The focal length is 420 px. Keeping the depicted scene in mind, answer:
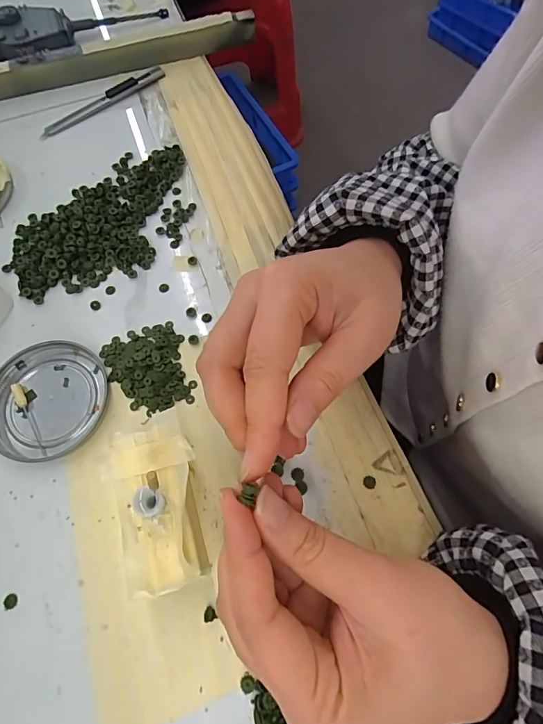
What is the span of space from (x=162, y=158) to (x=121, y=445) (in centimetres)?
25.1

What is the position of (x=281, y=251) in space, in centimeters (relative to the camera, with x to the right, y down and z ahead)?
(0.5, -6.8, 25.5)

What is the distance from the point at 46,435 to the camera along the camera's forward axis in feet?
0.865

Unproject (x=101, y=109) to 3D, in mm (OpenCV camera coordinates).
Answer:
(-161, -240, 380)

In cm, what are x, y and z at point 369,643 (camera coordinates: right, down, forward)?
(3.4, 9.8, 15.6)

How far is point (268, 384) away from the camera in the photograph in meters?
0.164

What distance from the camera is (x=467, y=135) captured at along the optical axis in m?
0.290

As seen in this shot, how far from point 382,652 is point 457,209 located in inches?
9.01

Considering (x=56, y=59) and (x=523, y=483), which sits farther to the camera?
(x=56, y=59)

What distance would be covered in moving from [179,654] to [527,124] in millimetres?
319

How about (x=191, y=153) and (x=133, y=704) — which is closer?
(x=133, y=704)

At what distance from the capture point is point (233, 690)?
217mm

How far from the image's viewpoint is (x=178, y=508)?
8.62 inches

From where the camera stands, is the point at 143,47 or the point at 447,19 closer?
the point at 143,47

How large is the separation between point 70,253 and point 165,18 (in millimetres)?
331

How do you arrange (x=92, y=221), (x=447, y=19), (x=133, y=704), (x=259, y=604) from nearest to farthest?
1. (x=259, y=604)
2. (x=133, y=704)
3. (x=92, y=221)
4. (x=447, y=19)

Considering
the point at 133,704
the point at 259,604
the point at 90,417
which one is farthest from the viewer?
the point at 90,417

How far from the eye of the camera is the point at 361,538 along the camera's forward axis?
245mm

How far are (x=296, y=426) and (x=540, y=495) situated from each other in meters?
0.134

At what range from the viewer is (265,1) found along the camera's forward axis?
1.079 m

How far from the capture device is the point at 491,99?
260 mm

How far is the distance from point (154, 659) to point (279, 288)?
20.0 centimetres

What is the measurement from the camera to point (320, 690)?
0.475 feet
